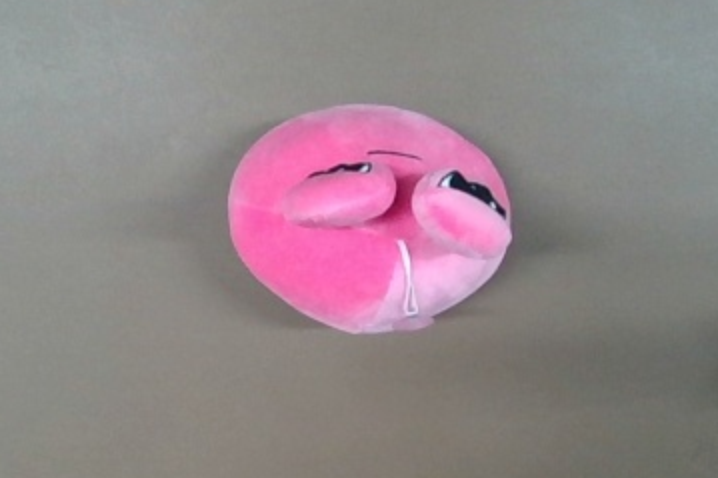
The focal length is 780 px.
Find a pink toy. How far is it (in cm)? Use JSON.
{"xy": [369, 215], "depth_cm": 41.1}
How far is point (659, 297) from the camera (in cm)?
59.1
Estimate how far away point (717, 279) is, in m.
0.587
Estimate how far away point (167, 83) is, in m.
0.569
